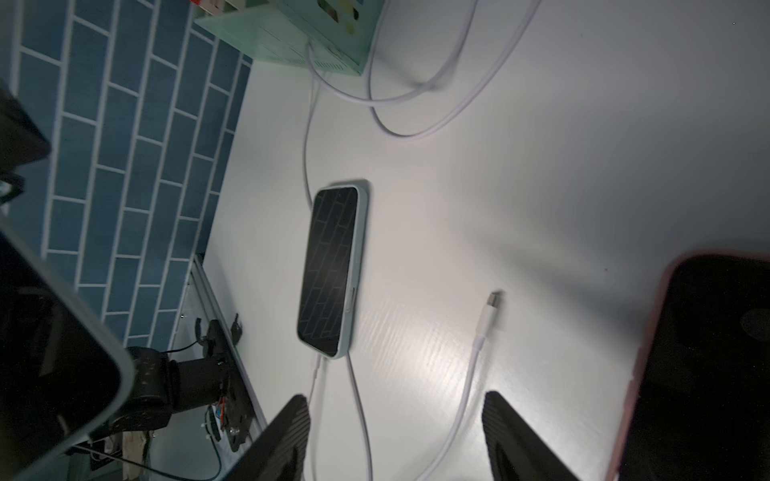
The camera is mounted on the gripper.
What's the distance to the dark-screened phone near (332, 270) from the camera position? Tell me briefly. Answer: Depth: 25.3 centimetres.
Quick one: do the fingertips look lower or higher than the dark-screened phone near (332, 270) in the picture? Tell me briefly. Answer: In the picture, the fingertips appear lower than the dark-screened phone near (332, 270).
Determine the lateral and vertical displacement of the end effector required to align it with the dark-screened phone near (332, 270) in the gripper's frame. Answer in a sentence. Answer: Move 5.2 centimetres to the left and 4.4 centimetres down.
